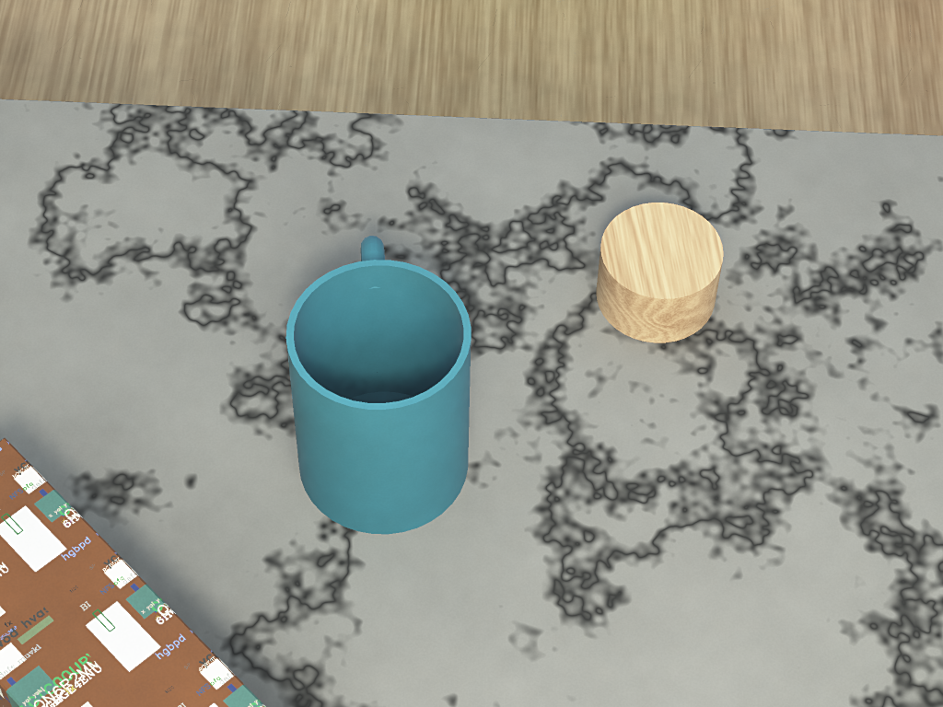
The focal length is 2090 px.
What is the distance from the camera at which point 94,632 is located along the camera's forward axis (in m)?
0.765

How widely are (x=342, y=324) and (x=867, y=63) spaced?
4.106ft

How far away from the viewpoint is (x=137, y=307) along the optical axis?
38.08 inches

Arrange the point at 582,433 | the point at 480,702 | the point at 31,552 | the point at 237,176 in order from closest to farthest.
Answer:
1. the point at 31,552
2. the point at 480,702
3. the point at 582,433
4. the point at 237,176

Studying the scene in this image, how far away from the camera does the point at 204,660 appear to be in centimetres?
76.0

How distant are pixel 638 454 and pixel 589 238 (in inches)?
4.81

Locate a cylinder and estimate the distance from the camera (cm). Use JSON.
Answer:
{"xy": [658, 272], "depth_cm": 94.1}

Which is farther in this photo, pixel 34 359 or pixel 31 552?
pixel 34 359

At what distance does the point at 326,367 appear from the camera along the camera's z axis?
0.903 meters

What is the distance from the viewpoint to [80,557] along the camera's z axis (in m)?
0.784

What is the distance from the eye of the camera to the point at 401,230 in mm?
995

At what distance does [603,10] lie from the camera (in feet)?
6.771

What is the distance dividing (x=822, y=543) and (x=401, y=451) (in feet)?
0.627

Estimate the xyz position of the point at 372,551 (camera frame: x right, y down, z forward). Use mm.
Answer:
(-42, 85, 894)

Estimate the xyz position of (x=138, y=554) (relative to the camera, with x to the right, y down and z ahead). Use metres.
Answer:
(-0.142, 0.086, 0.892)

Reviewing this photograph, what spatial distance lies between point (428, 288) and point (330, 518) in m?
0.114

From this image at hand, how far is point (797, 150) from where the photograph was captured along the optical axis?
102.8cm

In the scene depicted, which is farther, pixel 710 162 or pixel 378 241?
pixel 710 162
